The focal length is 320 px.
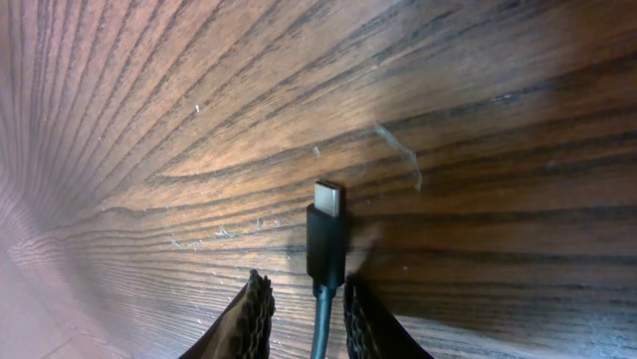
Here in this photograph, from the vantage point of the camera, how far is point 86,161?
17.3 cm

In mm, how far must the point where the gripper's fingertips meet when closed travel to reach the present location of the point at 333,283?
11

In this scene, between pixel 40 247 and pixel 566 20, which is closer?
pixel 566 20

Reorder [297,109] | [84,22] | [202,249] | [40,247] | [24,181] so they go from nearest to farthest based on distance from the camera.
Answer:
1. [297,109]
2. [84,22]
3. [202,249]
4. [24,181]
5. [40,247]

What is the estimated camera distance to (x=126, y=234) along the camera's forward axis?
189 millimetres

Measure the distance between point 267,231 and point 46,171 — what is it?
20.8 centimetres

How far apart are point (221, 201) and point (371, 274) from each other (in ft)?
0.193

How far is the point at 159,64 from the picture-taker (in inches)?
3.99

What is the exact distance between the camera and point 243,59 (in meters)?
0.082

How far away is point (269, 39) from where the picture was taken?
2.95 inches

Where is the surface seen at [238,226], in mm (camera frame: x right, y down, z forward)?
(-28, 18, 118)

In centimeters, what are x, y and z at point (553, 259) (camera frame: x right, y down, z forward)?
(4.6, 1.6, 6.1)

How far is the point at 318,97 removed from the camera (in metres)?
0.075

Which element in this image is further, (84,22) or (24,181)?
(24,181)

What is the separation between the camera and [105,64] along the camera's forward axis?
4.69 inches

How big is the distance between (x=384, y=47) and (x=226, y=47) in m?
0.043

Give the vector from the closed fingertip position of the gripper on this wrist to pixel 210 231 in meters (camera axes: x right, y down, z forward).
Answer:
(-0.042, -0.013, 0.036)

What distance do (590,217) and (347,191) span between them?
1.88 inches

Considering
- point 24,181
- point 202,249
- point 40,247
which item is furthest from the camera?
point 40,247

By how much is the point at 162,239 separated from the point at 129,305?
0.481ft

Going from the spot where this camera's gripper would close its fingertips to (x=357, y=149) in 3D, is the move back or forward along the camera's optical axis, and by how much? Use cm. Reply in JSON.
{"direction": "back", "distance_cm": 2.0}

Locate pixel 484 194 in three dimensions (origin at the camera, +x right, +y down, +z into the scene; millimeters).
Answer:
(33, 3, 63)

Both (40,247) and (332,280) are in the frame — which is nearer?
(332,280)

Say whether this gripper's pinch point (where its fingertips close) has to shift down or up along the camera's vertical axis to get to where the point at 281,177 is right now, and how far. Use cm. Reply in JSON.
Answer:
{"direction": "up", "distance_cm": 3.5}

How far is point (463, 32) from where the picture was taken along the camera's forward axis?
0.054 m

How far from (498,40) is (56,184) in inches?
10.80

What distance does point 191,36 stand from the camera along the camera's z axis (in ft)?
0.289
